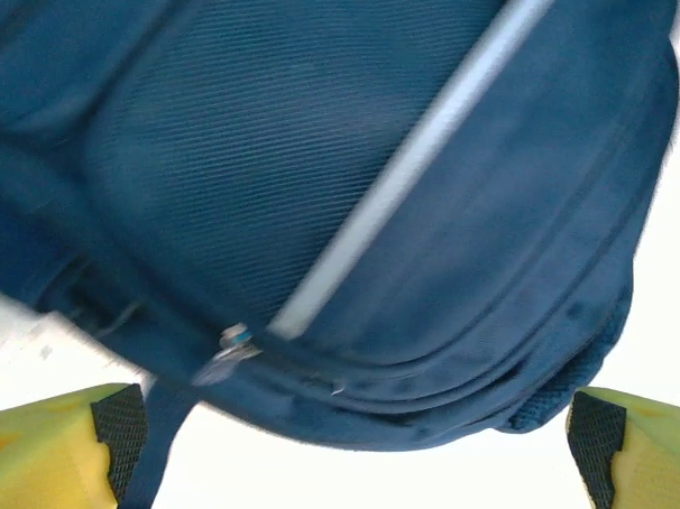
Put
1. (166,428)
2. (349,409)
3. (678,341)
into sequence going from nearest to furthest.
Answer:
1. (349,409)
2. (166,428)
3. (678,341)

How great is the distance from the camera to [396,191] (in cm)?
15.7

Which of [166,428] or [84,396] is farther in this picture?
[166,428]

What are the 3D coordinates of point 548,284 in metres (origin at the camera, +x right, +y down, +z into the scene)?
(0.087, 0.012, 0.180)

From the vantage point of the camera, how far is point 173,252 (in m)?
0.152

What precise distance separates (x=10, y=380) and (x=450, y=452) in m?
0.239

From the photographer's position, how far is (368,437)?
0.636 feet

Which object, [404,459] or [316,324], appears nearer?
[316,324]

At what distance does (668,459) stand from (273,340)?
0.114 metres

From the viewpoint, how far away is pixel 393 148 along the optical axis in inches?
6.25

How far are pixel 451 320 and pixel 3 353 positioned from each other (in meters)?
0.217

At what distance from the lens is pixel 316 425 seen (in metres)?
0.190

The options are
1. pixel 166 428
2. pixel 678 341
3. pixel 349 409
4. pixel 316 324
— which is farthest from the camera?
pixel 678 341

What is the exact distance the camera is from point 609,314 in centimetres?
23.2

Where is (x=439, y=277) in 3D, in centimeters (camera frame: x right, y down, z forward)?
(3.6, 0.8, 15.8)

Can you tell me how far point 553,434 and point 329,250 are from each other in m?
0.223

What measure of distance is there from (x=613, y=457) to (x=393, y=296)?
0.086 m

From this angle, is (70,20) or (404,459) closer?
(70,20)

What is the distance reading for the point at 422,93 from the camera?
0.535 feet

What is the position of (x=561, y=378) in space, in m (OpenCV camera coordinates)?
(0.120, 0.067, 0.234)

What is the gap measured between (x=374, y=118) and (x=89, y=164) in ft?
0.346

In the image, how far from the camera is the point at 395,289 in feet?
0.510

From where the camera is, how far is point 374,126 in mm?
160
